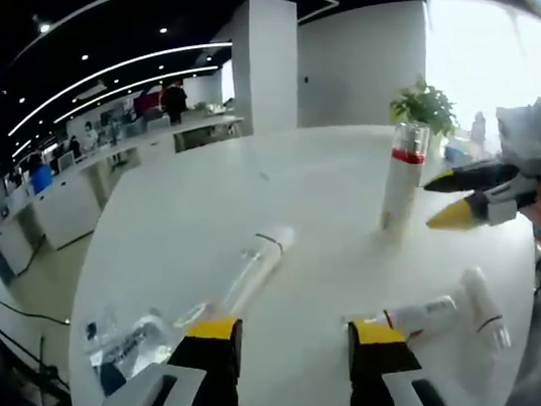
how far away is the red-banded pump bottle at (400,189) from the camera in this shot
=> Approximately 9.2 inches.
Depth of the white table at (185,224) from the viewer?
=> Approximately 14.0 inches.
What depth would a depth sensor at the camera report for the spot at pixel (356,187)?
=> Approximately 16.7 inches.
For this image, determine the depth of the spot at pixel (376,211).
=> Approximately 13.4 inches.
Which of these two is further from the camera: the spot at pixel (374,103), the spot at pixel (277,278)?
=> The spot at pixel (374,103).
